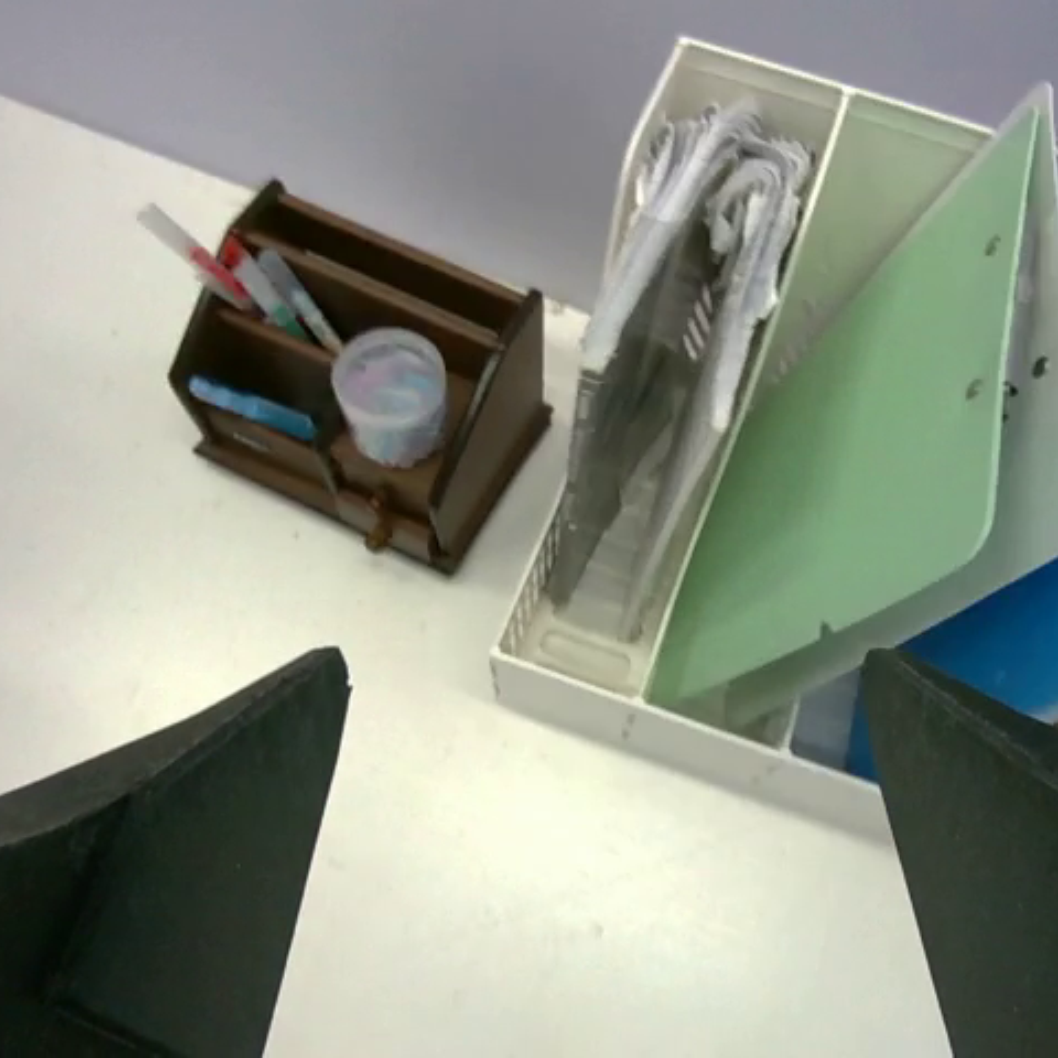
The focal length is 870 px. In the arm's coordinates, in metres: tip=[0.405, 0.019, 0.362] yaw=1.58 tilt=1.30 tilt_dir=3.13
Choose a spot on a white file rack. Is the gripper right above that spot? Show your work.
White file rack: at (671, 717)
Going straight down, the gripper lands at: (557, 872)
Gap right in the picture ≈ 0.056 m
Gap up in the picture ≈ 0.069 m
Picture right, in the arm's axes = (cos(yaw), sin(yaw)) = (cos(1.58), sin(1.58)) = (-0.009, 1.000)
Picture up, in the arm's axes = (-sin(yaw), cos(yaw)) = (-1.000, -0.009)
Move = gap right × picture right + gap up × picture up = 0.056 × (-0.009, 1.000) + 0.069 × (-1.000, -0.009) = (-0.070, 0.055) m
New position = tip + move = (0.405, 0.019) + (-0.070, 0.055) = (0.335, 0.074) m
Distance to move = √((-0.070)² + 0.055²) = 0.089 m
Lined up (within 0.02 m)? 0.089 ≥ 0.02, so no
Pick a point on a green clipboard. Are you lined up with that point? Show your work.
Green clipboard: at (869, 444)
Going straight down, the gripper lands at: (557, 872)
Gap right in the picture ≈ 0.124 m
Gap up in the picture ≈ 0.152 m
Picture right, in the arm's axes = (cos(yaw), sin(yaw)) = (cos(1.58), sin(1.58)) = (-0.009, 1.000)
Picture up, in the arm's axes = (-sin(yaw), cos(yaw)) = (-1.000, -0.009)
Move = gap right × picture right + gap up × picture up = 0.124 × (-0.009, 1.000) + 0.152 × (-1.000, -0.009) = (-0.153, 0.123) m
New position = tip + move = (0.405, 0.019) + (-0.153, 0.123) = (0.252, 0.142) m
Distance to move = √((-0.153)² + 0.123²) = 0.196 m
Lined up (within 0.02 m)? 0.196 ≥ 0.02, so no
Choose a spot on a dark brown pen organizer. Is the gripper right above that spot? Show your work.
Dark brown pen organizer: at (470, 444)
Going straight down, the gripper lands at: (557, 872)
Gap right in the picture ≈ -0.056 m
Gap up in the picture ≈ 0.221 m
Picture right, in the arm's axes = (cos(yaw), sin(yaw)) = (cos(1.58), sin(1.58)) = (-0.009, 1.000)
Picture up, in the arm's axes = (-sin(yaw), cos(yaw)) = (-1.000, -0.009)
Move = gap right × picture right + gap up × picture up = -0.056 × (-0.009, 1.000) + 0.221 × (-1.000, -0.009) = (-0.220, -0.058) m
New position = tip + move = (0.405, 0.019) + (-0.220, -0.058) = (0.185, -0.039) m
Distance to move = √((-0.220)² + (-0.058)²) = 0.228 m
Lined up (within 0.02 m)? 0.228 ≥ 0.02, so no
